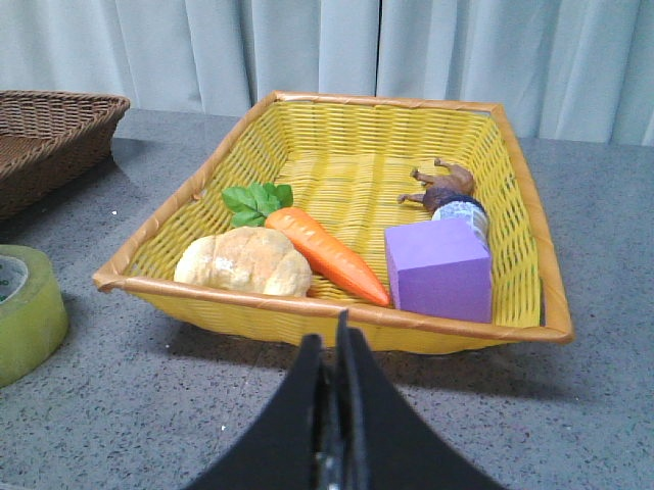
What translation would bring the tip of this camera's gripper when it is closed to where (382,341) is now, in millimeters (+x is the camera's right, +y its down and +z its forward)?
(35, 39, 211)

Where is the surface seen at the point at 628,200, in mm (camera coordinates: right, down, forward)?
(341, -36, 567)

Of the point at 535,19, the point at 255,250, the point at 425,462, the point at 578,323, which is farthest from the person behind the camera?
the point at 535,19

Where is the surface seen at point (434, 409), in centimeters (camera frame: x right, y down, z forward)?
(6.9, 11.1, 31.6)

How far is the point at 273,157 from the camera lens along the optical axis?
1.915 feet

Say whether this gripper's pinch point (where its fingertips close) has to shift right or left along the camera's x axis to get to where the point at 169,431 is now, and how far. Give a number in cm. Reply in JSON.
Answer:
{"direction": "left", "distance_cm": 9.5}

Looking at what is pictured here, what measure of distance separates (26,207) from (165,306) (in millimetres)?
289

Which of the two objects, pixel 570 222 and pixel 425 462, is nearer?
pixel 425 462

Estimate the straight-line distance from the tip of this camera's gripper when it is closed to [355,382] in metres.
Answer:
0.029

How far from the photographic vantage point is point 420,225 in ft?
1.219

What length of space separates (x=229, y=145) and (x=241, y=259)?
0.197 m

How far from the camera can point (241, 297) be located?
11.90 inches

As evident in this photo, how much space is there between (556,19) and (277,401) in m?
0.720

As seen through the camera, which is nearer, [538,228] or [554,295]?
[554,295]

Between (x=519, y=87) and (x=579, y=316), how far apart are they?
0.419m

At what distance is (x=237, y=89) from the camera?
30.90 inches

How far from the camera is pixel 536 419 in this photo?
1.024 feet

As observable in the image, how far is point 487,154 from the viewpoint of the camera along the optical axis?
21.68 inches

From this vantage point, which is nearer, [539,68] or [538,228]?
[538,228]

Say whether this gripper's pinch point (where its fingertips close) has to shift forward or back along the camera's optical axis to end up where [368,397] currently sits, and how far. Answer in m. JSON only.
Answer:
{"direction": "back", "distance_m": 0.033}

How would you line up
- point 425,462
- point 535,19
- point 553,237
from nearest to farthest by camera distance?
point 425,462 → point 553,237 → point 535,19

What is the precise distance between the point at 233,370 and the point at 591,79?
0.612 meters

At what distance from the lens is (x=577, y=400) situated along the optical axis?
0.324 m

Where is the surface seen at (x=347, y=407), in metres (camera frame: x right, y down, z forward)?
(0.004, 0.030, 0.085)

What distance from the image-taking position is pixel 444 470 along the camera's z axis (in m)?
0.064

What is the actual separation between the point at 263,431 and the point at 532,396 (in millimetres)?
299

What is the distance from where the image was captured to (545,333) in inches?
11.44
